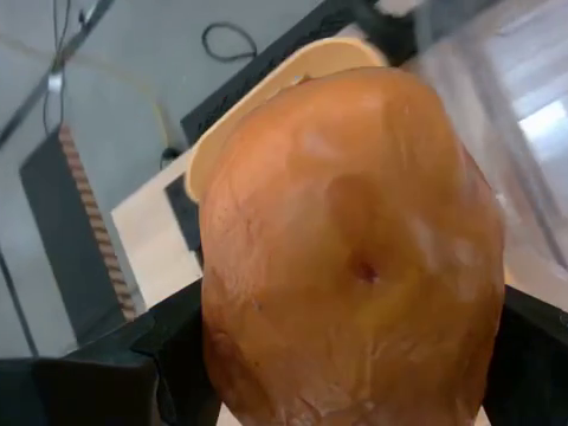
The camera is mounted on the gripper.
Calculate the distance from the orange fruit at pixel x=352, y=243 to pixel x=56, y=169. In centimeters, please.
224.5 cm
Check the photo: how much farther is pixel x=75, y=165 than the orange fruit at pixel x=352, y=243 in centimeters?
183.3 cm
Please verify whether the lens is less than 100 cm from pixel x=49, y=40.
no
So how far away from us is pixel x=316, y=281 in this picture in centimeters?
6.2 cm
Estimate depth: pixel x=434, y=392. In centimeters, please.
6.3 cm
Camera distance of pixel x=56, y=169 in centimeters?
197.9 cm
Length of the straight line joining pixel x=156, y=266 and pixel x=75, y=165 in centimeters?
176.4 cm
